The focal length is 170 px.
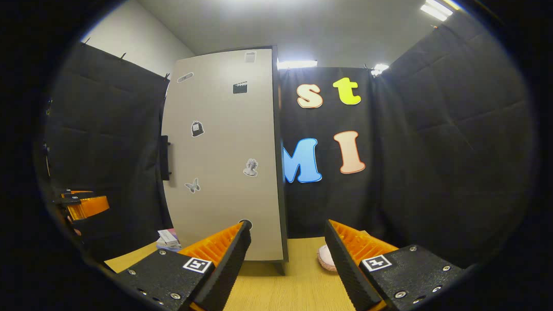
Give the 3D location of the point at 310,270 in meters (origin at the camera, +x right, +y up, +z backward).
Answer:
(0.131, -0.552, -0.516)

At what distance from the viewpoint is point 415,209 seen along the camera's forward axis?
0.59m

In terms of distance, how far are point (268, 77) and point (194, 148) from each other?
319 mm

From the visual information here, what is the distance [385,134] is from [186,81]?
1.10 metres

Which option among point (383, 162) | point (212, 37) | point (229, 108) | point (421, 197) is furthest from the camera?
point (212, 37)

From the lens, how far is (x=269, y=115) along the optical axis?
0.43 m

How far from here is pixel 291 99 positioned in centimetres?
105.9

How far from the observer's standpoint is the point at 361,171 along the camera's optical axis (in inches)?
35.95

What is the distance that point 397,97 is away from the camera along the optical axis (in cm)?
76.3

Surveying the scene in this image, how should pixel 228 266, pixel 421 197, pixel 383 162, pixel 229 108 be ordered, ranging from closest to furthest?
pixel 228 266, pixel 229 108, pixel 421 197, pixel 383 162

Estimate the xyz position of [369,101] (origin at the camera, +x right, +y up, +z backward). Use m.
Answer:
(0.669, 0.442, -0.985)

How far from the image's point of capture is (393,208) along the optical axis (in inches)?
29.21

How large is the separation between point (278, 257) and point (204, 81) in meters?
0.66

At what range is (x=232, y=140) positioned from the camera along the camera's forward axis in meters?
0.43

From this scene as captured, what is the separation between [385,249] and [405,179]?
0.88 meters

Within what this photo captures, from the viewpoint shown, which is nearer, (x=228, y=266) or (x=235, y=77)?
(x=228, y=266)

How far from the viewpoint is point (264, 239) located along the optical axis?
1.381 feet

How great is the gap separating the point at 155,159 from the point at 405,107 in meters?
1.70

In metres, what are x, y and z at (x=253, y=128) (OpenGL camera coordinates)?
(-0.061, 0.083, -0.431)

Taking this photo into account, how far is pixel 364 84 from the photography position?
1017 millimetres

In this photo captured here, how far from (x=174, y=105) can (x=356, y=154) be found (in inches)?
38.72

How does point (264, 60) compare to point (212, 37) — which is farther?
point (212, 37)

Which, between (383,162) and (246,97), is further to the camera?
(383,162)
